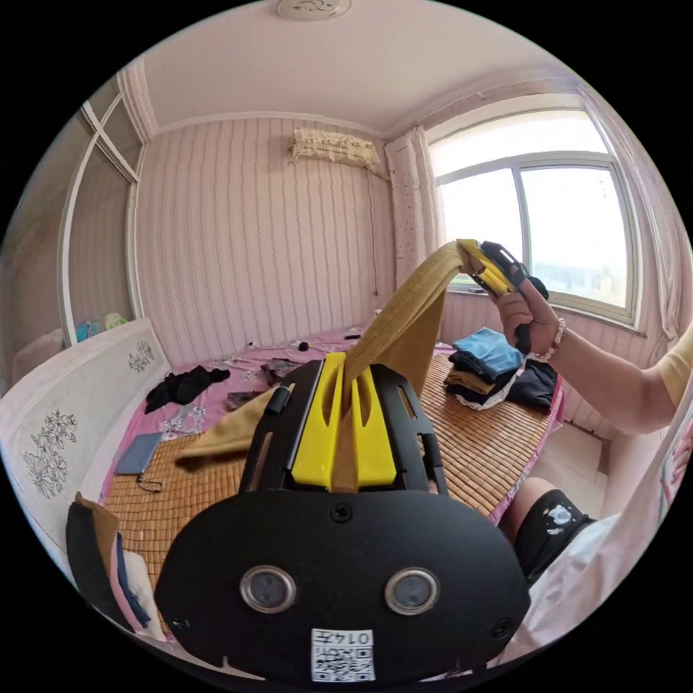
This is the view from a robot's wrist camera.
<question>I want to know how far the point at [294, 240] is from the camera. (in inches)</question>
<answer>67.1 in</answer>
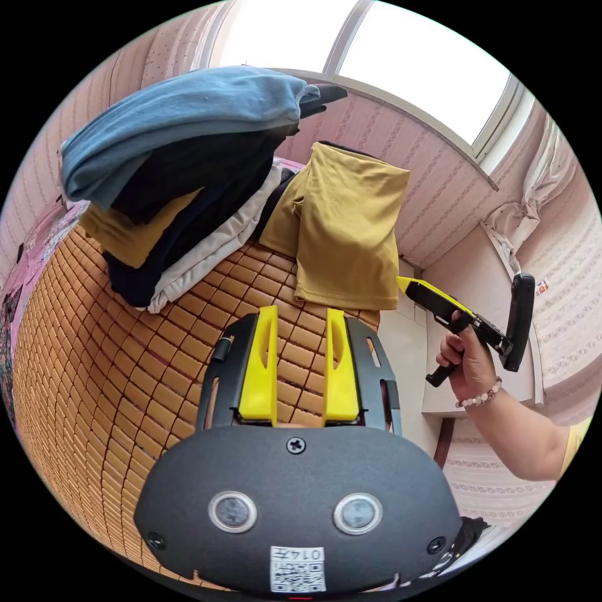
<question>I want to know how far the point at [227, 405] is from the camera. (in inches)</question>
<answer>2.4 in</answer>
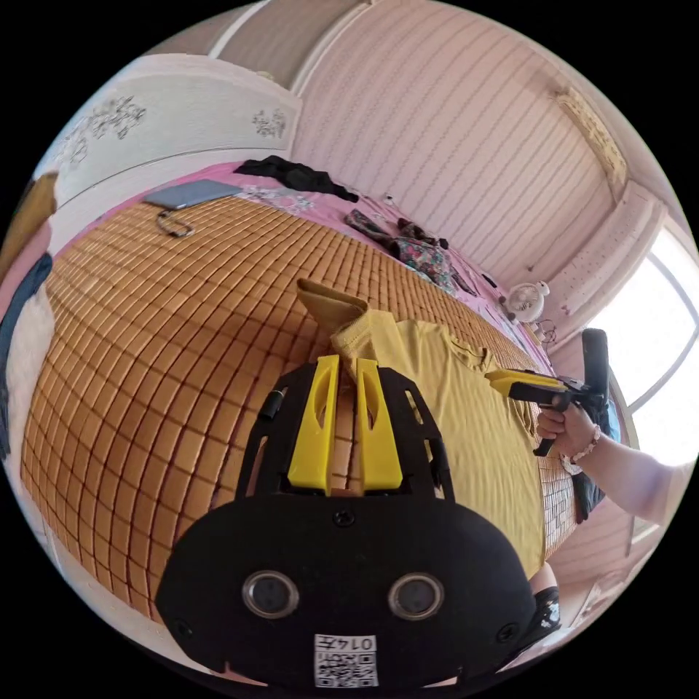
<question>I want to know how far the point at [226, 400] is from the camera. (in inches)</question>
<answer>6.9 in</answer>
